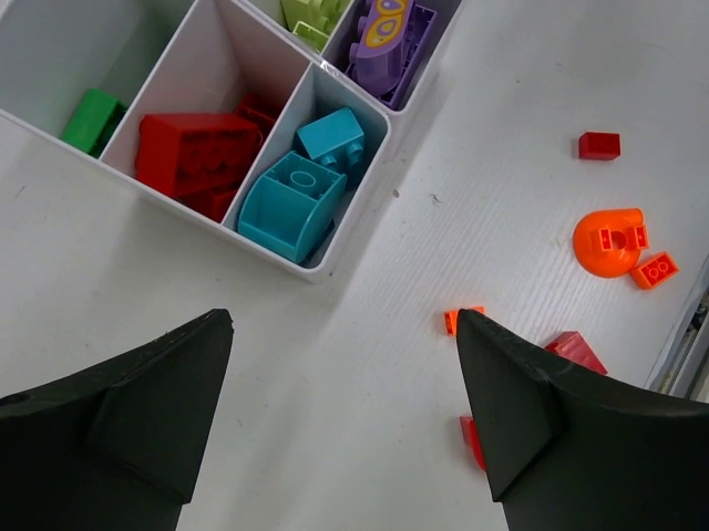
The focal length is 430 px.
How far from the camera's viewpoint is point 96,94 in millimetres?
203

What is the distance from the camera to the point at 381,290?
0.285 meters

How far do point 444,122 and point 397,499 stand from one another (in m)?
0.252

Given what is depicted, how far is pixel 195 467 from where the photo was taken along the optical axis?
0.118 m

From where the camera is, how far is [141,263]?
0.282 meters

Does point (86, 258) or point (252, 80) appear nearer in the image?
point (252, 80)

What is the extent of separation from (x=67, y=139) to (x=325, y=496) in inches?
9.50

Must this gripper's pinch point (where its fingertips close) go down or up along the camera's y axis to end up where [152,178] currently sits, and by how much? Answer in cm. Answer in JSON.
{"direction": "up", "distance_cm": 5.7}

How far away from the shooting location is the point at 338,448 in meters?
0.270

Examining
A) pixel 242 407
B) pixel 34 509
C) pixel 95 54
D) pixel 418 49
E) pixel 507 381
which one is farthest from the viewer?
pixel 242 407

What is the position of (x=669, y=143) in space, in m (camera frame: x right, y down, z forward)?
(0.223, -0.092, 0.306)

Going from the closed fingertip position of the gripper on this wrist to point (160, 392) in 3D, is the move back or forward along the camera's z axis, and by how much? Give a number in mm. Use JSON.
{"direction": "back", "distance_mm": 53}

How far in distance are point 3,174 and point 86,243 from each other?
75 millimetres

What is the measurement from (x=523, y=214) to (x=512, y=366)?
8.82 inches

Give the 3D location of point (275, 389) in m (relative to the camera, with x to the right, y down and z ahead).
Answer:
(-0.052, 0.075, 0.274)

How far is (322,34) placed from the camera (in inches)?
9.53

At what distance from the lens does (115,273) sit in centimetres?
28.0

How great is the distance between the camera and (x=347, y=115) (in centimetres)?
22.9

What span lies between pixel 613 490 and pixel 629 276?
27.6 centimetres

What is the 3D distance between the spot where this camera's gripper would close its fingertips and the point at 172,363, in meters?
0.060

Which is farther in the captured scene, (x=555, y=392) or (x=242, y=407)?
(x=242, y=407)

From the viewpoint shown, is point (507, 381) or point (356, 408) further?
point (356, 408)

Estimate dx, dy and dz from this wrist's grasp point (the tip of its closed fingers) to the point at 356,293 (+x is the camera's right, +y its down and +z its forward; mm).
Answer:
(5, -2, 135)

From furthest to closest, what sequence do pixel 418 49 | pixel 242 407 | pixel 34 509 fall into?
pixel 242 407
pixel 418 49
pixel 34 509

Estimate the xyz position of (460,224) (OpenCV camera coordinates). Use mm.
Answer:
(69, -32, 293)

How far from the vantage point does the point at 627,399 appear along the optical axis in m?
0.070

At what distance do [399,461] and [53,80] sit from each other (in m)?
0.272
